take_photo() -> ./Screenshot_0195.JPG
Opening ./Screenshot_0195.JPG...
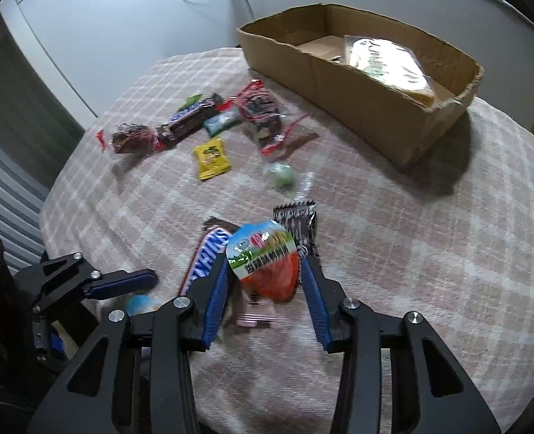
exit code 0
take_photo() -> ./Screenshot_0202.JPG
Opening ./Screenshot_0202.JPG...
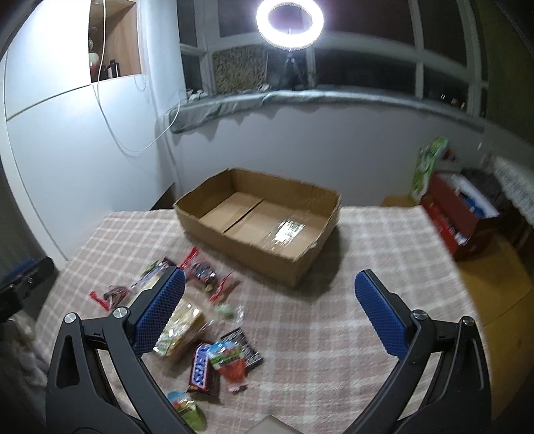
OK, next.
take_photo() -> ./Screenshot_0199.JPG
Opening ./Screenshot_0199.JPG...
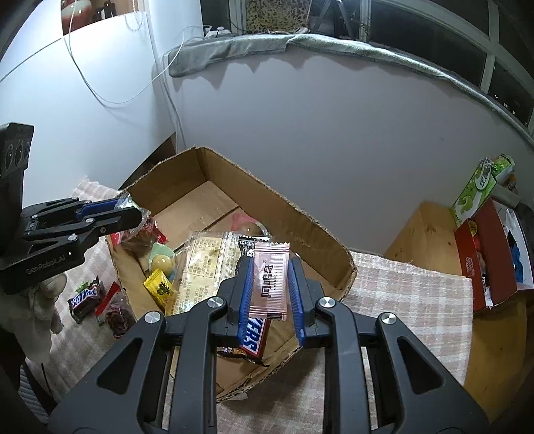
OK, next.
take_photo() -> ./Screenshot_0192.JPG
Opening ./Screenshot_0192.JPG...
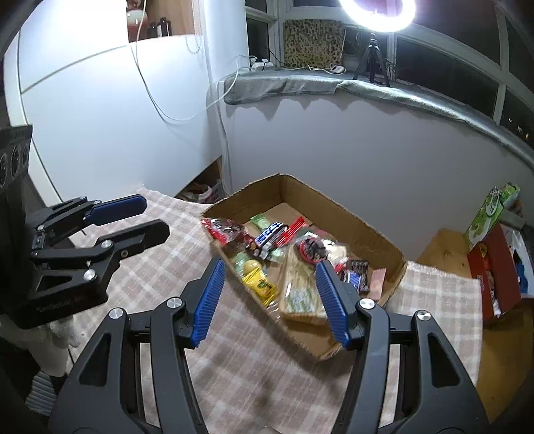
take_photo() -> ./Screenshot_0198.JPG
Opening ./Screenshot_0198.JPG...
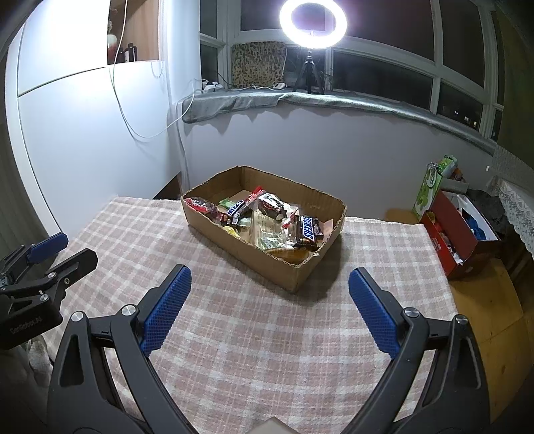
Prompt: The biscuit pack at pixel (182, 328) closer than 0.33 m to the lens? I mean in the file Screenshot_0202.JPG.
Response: yes

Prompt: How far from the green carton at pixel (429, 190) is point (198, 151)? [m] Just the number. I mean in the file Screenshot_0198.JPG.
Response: 1.013

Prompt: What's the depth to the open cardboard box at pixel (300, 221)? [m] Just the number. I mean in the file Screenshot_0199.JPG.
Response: 0.191

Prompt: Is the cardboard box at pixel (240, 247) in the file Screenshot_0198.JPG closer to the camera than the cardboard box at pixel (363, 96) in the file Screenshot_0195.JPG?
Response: no

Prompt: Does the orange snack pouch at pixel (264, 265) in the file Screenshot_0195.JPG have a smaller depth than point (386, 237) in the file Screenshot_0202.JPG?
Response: yes

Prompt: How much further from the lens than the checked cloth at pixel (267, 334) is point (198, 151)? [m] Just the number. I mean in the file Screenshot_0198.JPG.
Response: 0.610

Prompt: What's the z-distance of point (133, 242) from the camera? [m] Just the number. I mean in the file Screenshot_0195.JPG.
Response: 0.170

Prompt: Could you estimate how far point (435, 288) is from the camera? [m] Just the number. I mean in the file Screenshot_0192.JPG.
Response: 0.227

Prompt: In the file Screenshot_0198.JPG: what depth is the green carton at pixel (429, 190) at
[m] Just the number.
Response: 0.673

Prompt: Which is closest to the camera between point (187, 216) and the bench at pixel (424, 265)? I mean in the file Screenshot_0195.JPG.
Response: bench at pixel (424, 265)

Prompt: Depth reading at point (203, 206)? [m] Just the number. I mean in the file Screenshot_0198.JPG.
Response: 0.336

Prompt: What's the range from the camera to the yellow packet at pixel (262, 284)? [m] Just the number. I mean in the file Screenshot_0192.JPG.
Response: 0.254

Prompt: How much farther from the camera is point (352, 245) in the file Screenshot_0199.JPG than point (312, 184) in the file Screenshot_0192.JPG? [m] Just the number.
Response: 0.135

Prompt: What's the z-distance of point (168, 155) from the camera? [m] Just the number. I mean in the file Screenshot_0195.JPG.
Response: 0.211

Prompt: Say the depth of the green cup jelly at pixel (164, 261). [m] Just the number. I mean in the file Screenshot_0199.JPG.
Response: 0.208

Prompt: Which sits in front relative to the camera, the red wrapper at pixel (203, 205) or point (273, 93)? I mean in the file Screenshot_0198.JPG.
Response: red wrapper at pixel (203, 205)

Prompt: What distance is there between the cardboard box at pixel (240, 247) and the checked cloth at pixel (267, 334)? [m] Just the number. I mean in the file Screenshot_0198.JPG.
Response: 0.123

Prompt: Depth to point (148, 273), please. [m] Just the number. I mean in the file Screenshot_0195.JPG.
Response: 0.143

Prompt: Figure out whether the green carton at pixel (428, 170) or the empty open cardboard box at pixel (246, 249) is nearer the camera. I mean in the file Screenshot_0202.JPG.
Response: empty open cardboard box

